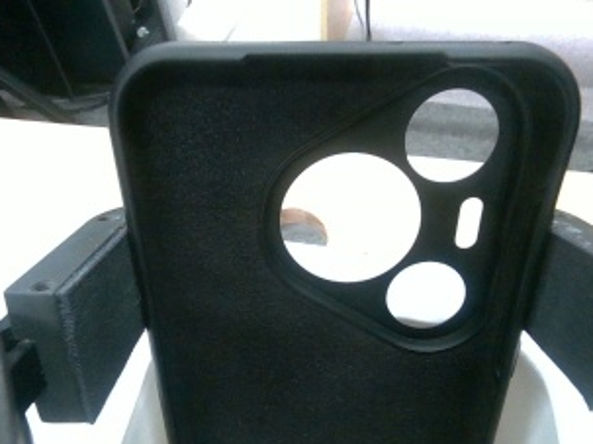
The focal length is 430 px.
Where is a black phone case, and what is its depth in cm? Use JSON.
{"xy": [308, 386], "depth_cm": 9.6}
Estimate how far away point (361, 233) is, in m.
0.263
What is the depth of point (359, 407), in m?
0.097
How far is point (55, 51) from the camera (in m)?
1.163
